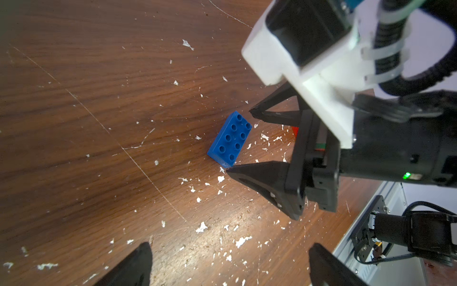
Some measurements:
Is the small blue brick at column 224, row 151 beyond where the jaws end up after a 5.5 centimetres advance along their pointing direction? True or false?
true
